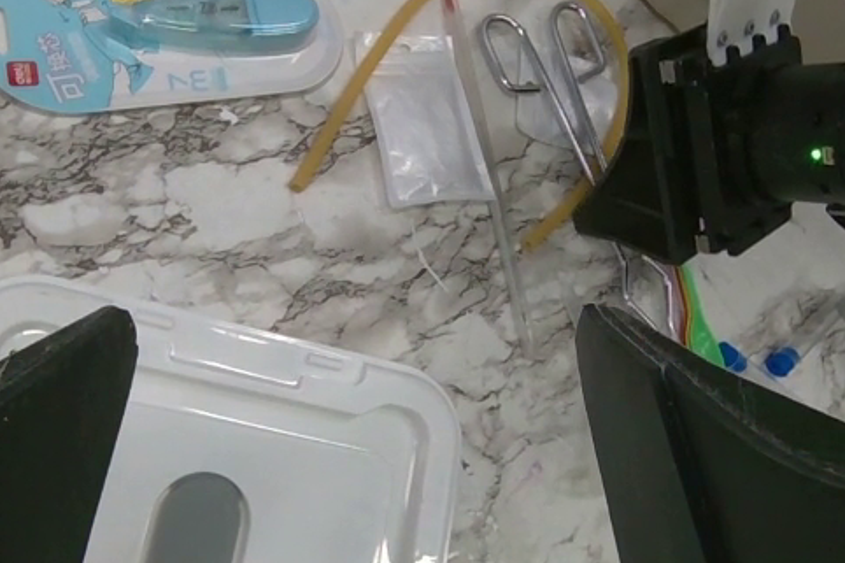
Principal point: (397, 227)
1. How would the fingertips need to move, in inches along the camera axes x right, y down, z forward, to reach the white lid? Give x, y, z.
(-2.3, 3.4, 5.6)
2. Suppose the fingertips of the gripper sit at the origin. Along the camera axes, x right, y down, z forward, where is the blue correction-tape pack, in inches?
(-3.9, -4.2, 7.3)
